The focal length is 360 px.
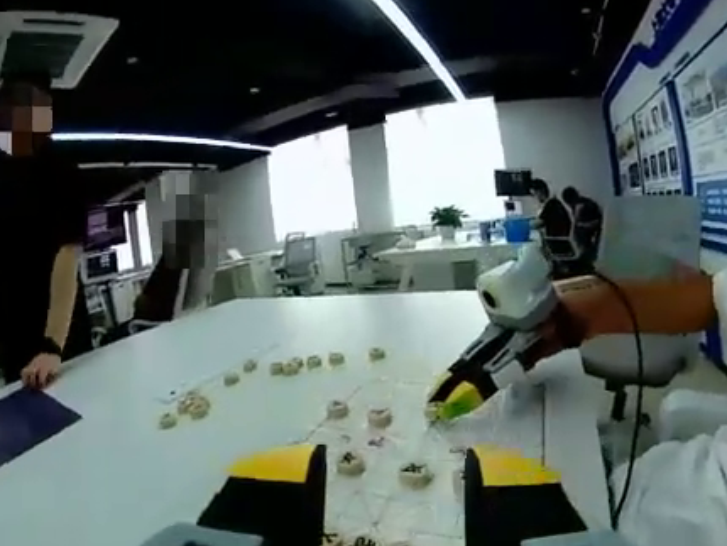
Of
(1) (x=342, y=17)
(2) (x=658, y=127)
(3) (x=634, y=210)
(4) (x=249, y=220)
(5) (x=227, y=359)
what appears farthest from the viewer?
(4) (x=249, y=220)

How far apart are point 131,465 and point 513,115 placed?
16.976 feet

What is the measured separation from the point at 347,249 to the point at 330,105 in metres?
2.058

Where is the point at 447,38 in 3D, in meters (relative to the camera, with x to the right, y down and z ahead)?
(0.826, -2.458, 3.067)

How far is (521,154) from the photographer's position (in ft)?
14.073

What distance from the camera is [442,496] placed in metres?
0.244

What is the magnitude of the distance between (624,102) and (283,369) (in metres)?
4.254

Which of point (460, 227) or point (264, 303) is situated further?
point (460, 227)

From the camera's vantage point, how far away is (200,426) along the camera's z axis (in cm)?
40.2

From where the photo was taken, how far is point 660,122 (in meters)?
2.035

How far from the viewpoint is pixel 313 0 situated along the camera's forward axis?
2319 millimetres

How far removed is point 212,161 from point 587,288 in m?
6.847

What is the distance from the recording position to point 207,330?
2.987ft

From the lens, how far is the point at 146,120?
370.7 centimetres

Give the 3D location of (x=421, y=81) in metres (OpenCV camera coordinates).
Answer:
(0.726, -2.502, 4.156)

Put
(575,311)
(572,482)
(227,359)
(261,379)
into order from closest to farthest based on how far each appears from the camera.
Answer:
(572,482) < (575,311) < (261,379) < (227,359)

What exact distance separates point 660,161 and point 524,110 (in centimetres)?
237.5

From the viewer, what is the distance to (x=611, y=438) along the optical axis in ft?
3.359

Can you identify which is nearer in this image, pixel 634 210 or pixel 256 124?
pixel 634 210

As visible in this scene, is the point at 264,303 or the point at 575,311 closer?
the point at 575,311

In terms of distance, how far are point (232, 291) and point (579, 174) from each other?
15.279 ft

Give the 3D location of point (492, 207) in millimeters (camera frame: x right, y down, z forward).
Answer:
(1714, -890, 4502)

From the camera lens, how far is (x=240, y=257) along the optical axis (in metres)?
4.515
